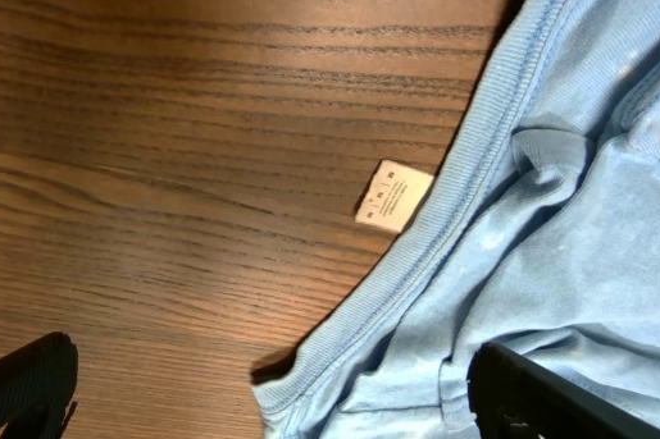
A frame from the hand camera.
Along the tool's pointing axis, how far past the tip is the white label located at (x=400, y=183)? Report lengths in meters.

0.077 m forward.

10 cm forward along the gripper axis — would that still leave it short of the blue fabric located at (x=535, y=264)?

nope

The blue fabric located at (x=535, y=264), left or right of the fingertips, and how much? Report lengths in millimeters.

Approximately 102 mm right.

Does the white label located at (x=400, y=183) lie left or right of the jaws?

Pretty sure it's right.

